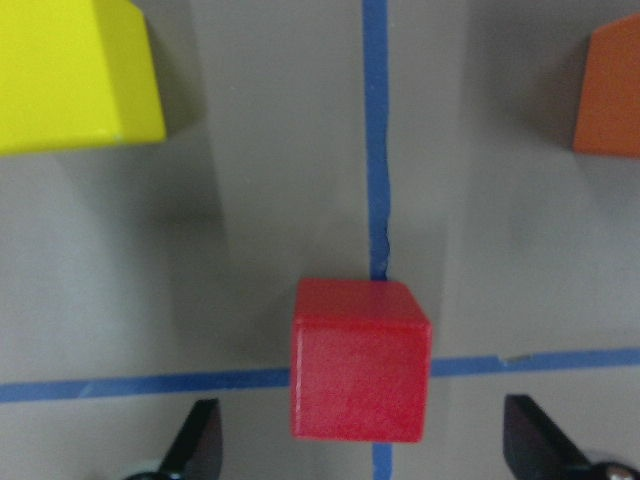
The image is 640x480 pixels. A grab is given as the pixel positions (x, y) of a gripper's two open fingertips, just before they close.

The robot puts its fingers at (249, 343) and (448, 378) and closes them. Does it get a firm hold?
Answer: Yes

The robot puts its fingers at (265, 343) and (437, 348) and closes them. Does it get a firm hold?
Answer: Yes

